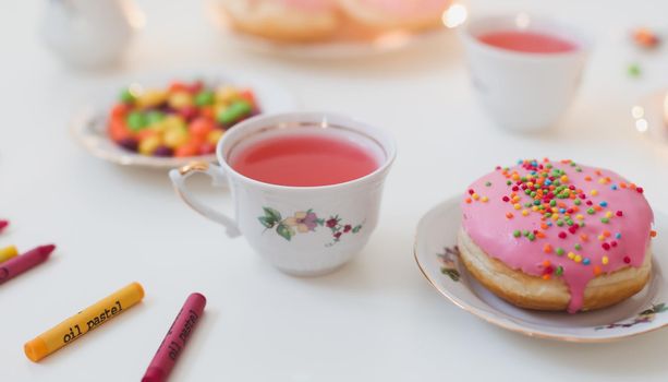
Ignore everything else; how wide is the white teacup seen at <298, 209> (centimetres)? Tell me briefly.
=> Around 8.1 centimeters across.
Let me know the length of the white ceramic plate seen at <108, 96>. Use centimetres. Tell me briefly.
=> Somewhere around 14.1 centimeters.
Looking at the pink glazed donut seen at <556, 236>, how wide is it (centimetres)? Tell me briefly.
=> The pink glazed donut seen at <556, 236>: about 9.1 centimeters.
